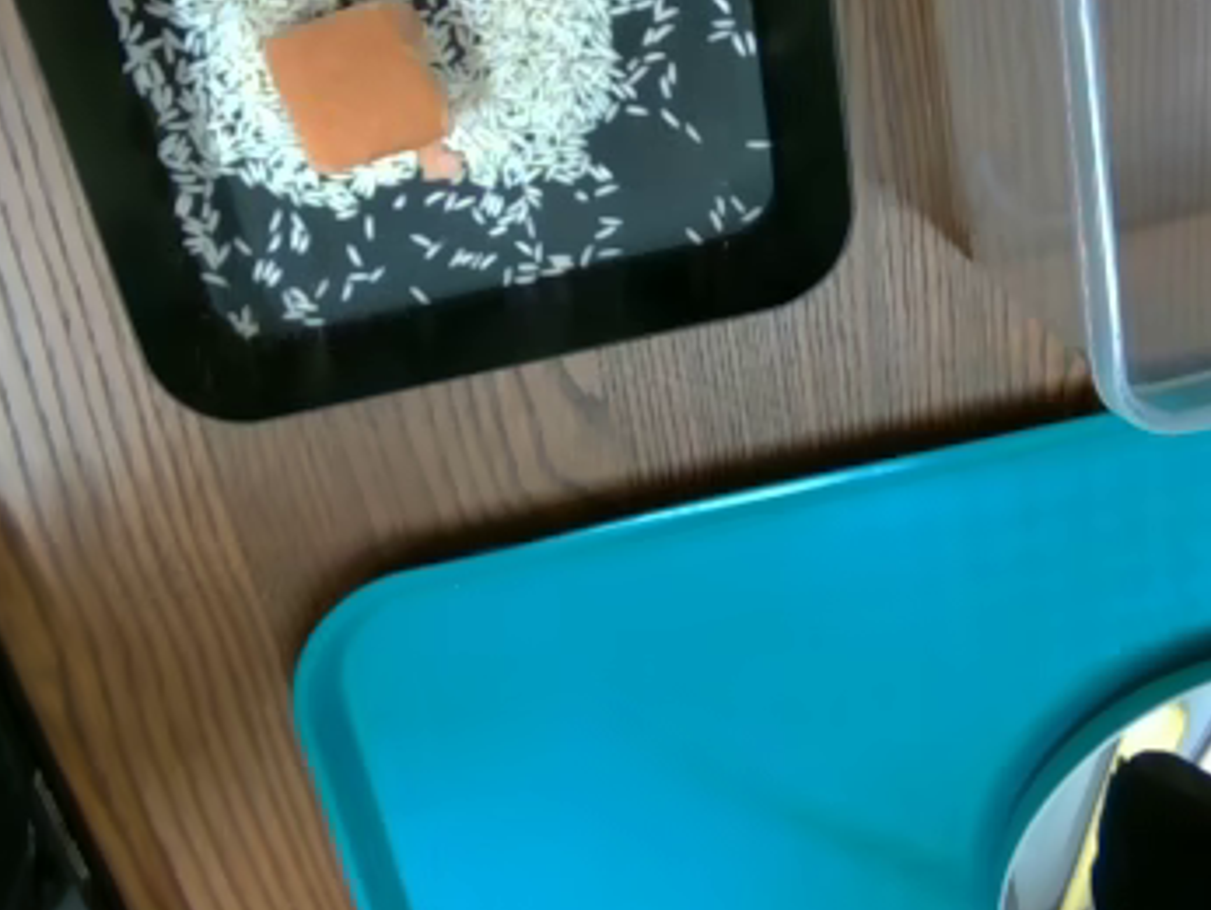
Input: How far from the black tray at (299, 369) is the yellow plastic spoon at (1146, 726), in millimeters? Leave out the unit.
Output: 317
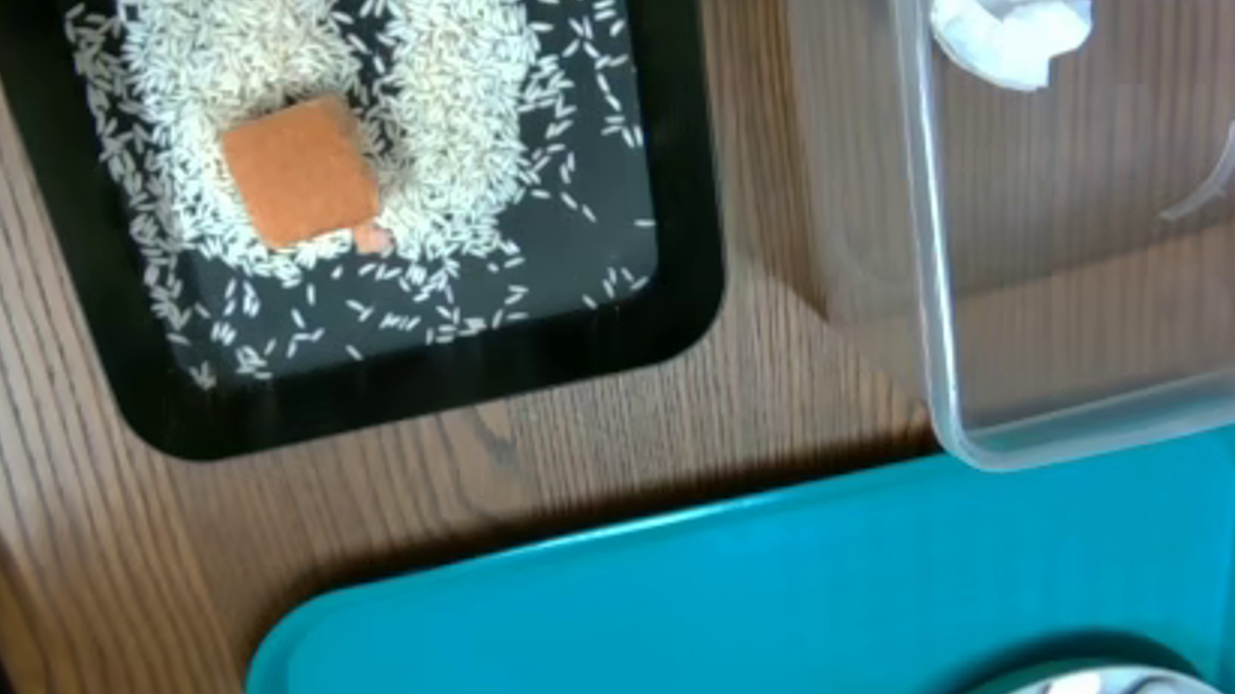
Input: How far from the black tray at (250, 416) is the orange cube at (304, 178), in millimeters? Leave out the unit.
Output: 84
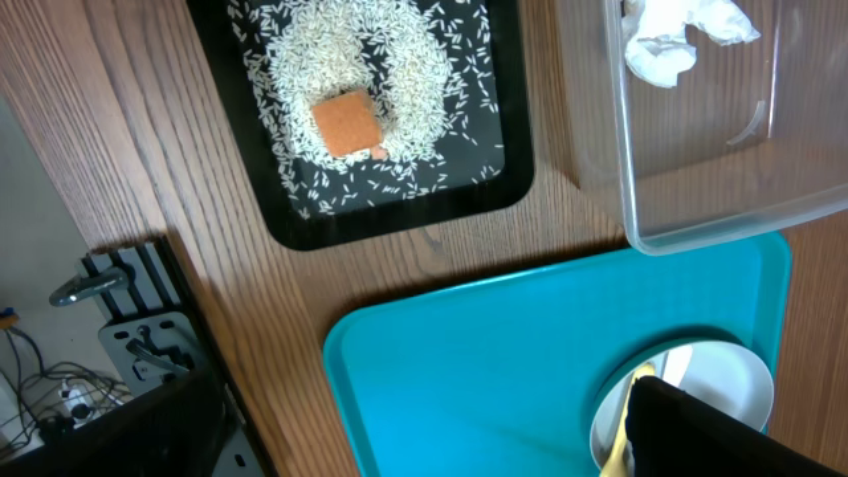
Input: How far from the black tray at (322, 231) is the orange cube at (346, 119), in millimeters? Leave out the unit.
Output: 88
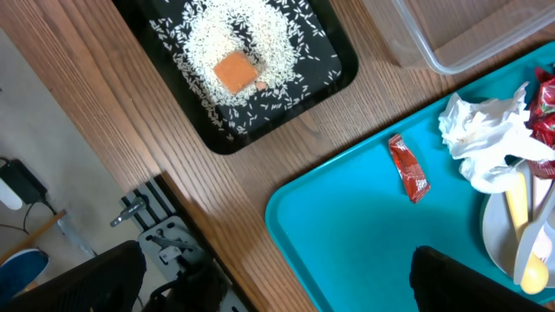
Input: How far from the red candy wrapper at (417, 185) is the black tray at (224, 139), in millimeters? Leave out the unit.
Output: 239
